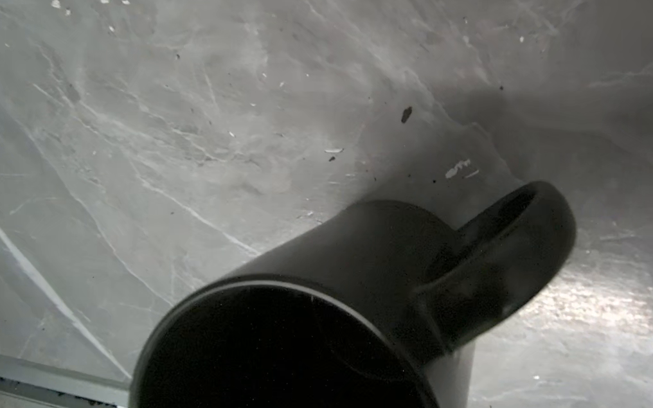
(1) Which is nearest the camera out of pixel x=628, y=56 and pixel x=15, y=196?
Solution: Measured from the camera, the closer of pixel x=628, y=56 and pixel x=15, y=196 is pixel x=628, y=56.
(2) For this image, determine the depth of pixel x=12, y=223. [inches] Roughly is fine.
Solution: The z-distance from the camera to pixel x=12, y=223 is 11 inches.
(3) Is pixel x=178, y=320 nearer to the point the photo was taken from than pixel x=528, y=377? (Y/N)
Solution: Y.
